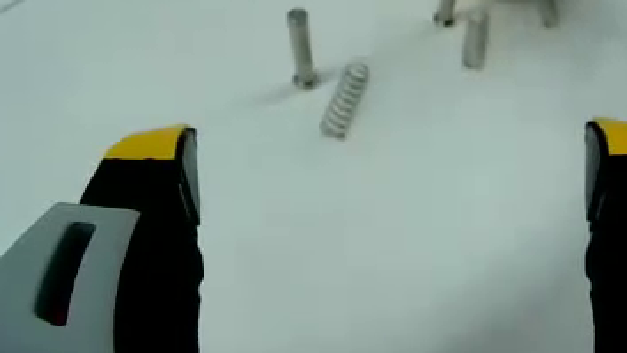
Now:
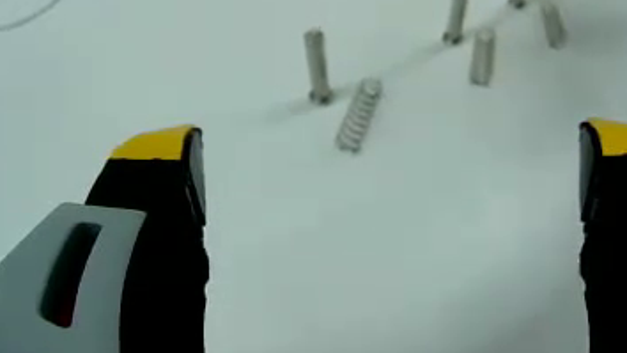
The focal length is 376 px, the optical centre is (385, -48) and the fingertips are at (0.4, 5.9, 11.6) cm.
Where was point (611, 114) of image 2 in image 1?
[613, 108]
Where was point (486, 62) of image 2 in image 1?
[478, 45]
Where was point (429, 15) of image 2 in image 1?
out of view
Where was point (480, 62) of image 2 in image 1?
[473, 45]
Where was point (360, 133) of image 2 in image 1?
[347, 118]
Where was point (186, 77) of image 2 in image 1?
[171, 63]
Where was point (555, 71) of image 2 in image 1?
[549, 56]
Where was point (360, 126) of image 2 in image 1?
[346, 111]
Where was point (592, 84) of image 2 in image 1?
[587, 69]
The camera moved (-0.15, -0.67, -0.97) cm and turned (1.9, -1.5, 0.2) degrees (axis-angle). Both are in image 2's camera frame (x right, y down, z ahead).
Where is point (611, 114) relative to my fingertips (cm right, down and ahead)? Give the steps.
In image 1: (613, 108)
Lens distortion: too large to triangulate
Estimated depth ≈ 22.4 cm
Right of the camera ≈ 16.9 cm
Down from the camera ≈ 12.1 cm
From the fingertips = (right, down, depth) − fingertips = (16.9, 12.1, 22.4) − (0.4, 5.9, 11.6) = (16.5, 6.2, 10.8) cm
Is that point where the fingertips would close? no
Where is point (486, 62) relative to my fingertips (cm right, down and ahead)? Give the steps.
In image 1: (478, 45)
Lens distortion: small
Corrected for the turn = (478, 45) rotated by (-1.9, 1.5, -0.2) degrees = (490, 59)
Disparity in x = 490 − 486 = 4 px, too small to triangulate
Estimated depth ≈ 26.8 cm
Right of the camera ≈ 7.6 cm
Down from the camera ≈ 8.3 cm
From the fingertips = (right, down, depth) − fingertips = (7.6, 8.3, 26.8) − (0.4, 5.9, 11.6) = (7.2, 2.4, 15.2) cm
Is that point where the fingertips would close? no
